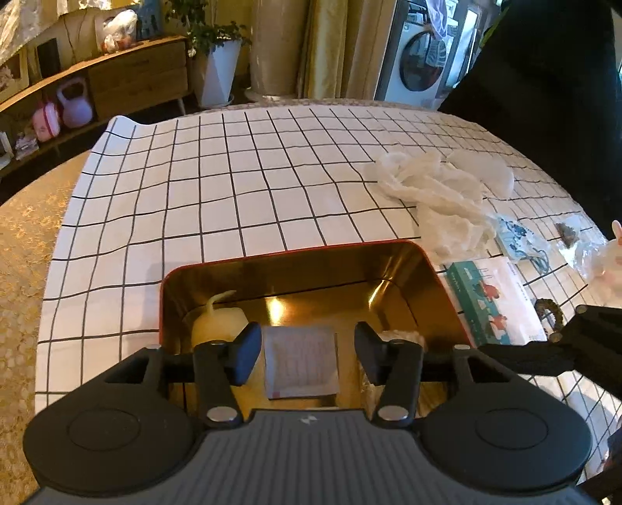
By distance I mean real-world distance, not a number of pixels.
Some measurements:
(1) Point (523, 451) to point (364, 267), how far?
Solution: 0.182 metres
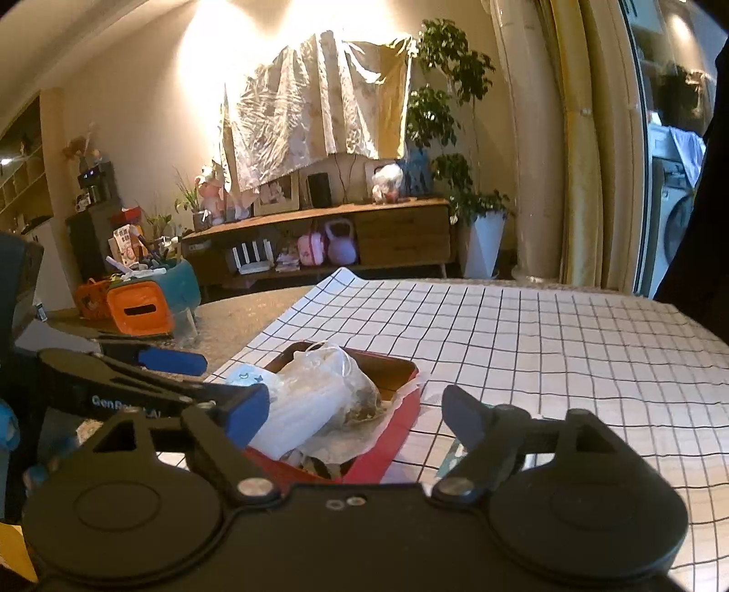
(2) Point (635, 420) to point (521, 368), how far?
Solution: 0.179 metres
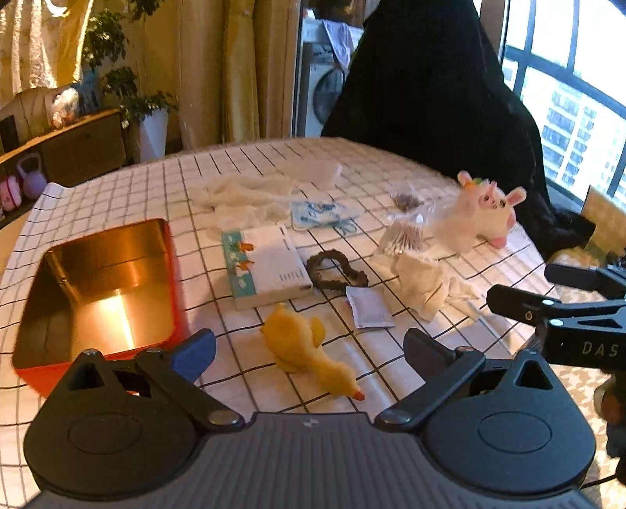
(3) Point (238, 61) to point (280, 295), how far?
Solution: 1.534 metres
